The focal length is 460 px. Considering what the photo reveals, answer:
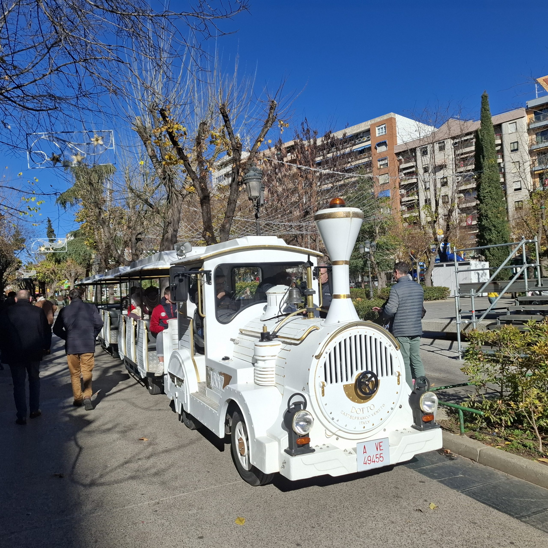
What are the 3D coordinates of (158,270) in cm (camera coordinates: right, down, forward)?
(-250, -7, 993)

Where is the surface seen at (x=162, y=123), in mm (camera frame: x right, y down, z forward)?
(-2700, -3646, 11156)

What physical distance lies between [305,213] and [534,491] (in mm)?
18391

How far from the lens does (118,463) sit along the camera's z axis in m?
4.92

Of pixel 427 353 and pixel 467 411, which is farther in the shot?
pixel 427 353

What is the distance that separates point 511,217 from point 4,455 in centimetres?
4193

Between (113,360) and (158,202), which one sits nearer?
(113,360)

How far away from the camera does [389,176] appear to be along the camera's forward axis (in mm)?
32688

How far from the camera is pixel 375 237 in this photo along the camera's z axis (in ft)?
109

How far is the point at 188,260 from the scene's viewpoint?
568cm

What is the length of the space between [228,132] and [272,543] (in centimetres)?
941

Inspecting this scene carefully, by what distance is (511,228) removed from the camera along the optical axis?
121 ft

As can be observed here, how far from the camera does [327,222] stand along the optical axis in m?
4.17

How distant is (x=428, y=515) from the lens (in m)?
3.52

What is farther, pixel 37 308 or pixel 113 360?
pixel 113 360

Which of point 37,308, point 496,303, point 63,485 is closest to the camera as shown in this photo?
point 63,485

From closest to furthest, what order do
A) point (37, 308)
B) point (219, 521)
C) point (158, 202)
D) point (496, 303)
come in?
point (219, 521) < point (37, 308) < point (496, 303) < point (158, 202)

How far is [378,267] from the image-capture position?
34.2 meters

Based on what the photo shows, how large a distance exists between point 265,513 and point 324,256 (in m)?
3.90

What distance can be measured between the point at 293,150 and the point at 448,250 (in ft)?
47.8

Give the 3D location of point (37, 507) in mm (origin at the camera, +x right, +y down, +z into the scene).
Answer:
(-2059, 2031, 3998)

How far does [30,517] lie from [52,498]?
350 millimetres

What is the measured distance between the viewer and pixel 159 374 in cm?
768
